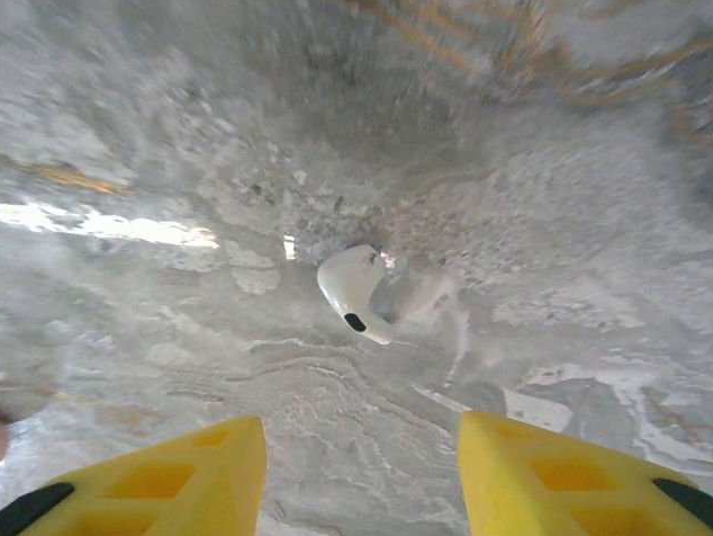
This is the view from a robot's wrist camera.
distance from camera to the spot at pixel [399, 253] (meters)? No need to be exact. 0.11 meters
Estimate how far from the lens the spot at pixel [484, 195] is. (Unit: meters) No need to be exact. 0.10 meters
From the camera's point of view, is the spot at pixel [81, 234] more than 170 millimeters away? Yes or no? no
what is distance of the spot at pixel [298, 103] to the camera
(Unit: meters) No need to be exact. 0.09 meters
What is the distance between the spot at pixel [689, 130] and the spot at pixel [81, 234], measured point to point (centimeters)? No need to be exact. 14 centimeters
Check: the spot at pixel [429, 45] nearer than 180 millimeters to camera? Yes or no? yes
